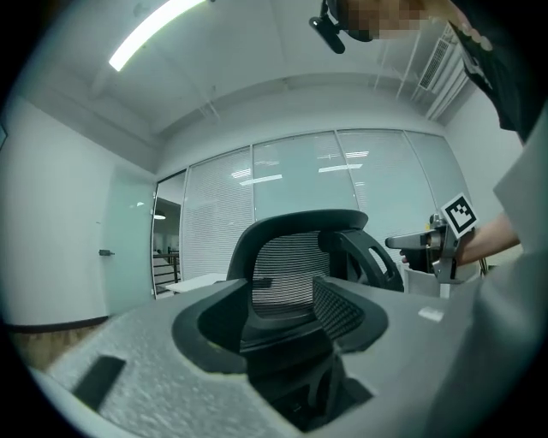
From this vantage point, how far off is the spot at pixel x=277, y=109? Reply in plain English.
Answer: In this image, the depth of the spot at pixel x=277, y=109 is roughly 63.1in.
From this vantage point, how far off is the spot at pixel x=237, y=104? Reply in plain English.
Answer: In this image, the depth of the spot at pixel x=237, y=104 is roughly 71.2in.
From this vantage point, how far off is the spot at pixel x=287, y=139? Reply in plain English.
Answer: In this image, the depth of the spot at pixel x=287, y=139 is roughly 57.9in.
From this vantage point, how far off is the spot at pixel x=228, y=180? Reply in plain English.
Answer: In this image, the depth of the spot at pixel x=228, y=180 is roughly 60.0in.
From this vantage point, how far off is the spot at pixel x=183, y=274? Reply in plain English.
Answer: In this image, the depth of the spot at pixel x=183, y=274 is roughly 56.0in.
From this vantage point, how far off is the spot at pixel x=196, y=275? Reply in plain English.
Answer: In this image, the depth of the spot at pixel x=196, y=275 is roughly 54.2in.
